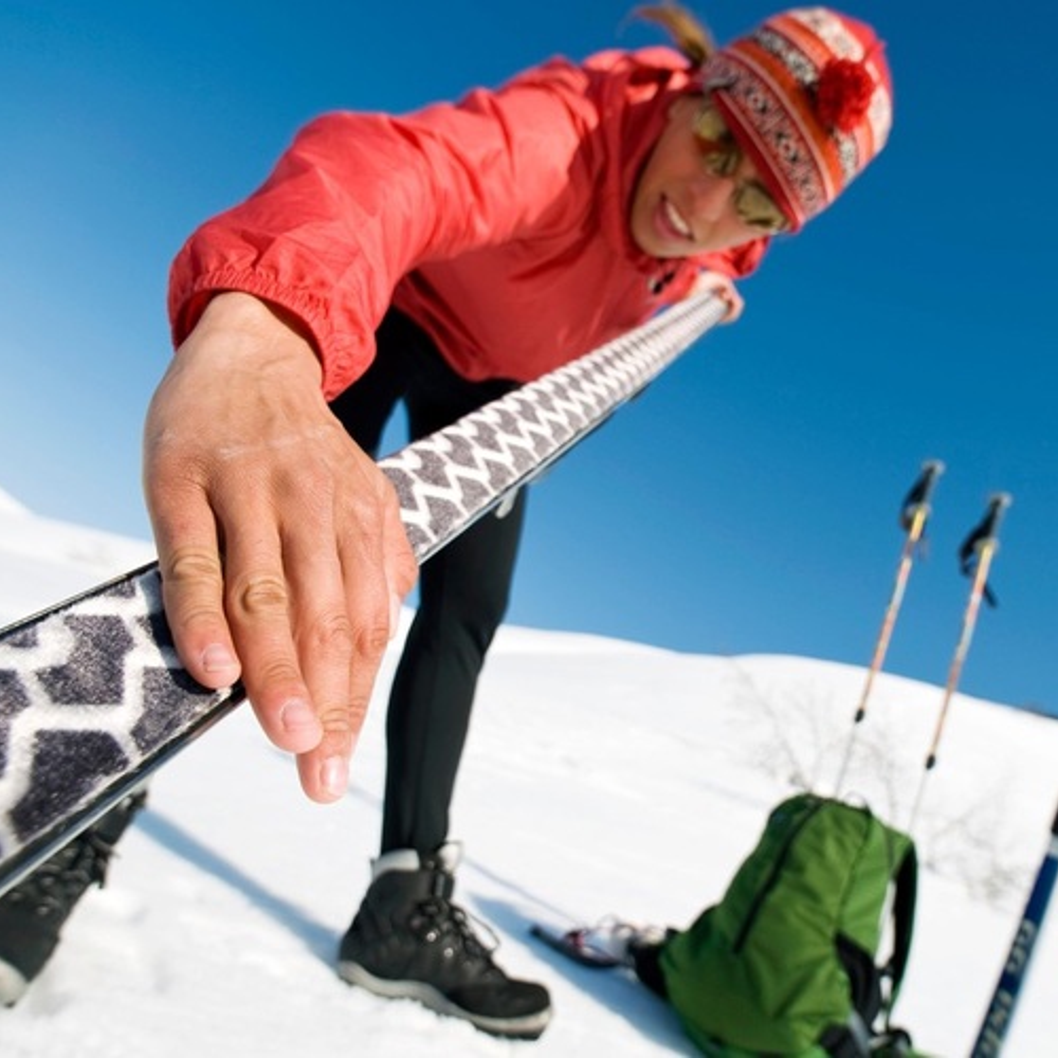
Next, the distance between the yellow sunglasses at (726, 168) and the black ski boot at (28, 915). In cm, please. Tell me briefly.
91.5 cm
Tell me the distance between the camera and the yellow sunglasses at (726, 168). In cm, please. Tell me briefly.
Looks like 105.6 cm.
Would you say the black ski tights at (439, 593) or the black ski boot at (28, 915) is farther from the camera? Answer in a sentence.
The farther one is the black ski tights.
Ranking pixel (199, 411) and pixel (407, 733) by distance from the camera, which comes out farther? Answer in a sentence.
Pixel (407, 733) sits farther back.
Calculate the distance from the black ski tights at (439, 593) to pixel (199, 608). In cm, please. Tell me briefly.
roughly 72.0 cm
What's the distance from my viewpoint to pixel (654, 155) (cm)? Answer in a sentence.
It's about 105.3 cm away.
